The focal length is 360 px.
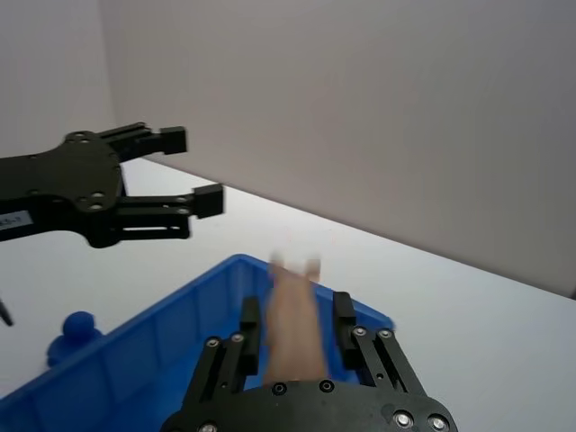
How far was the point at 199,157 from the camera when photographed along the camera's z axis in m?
0.748

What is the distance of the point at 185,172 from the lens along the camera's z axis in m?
0.780

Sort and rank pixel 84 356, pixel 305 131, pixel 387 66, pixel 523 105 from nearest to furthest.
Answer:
pixel 84 356 → pixel 523 105 → pixel 387 66 → pixel 305 131

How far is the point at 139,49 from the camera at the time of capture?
73.0 cm

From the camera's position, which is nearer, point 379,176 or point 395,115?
point 395,115

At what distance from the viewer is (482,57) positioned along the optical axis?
0.429 m

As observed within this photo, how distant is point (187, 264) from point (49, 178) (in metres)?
0.312

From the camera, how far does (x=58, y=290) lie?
433mm

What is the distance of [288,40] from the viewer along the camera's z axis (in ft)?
1.817

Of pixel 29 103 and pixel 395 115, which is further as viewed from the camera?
pixel 29 103

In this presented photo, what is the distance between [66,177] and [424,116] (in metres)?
0.443

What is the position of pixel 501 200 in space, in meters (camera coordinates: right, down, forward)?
(0.288, -0.022, 0.471)

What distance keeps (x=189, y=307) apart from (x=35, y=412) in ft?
0.428

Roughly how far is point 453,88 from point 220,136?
1.373 ft

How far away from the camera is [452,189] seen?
500 mm

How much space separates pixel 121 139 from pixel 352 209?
16.58 inches

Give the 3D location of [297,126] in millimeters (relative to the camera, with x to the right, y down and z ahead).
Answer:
(19, -151, 596)

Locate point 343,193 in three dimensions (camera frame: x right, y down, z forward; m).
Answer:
(0.095, -0.038, 0.595)

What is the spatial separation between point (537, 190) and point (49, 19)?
87.3cm

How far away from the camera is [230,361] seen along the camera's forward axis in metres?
0.135

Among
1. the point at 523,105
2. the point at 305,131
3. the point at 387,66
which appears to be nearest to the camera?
the point at 523,105

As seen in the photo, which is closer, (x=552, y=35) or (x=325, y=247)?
(x=552, y=35)

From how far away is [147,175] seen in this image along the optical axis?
0.746 meters
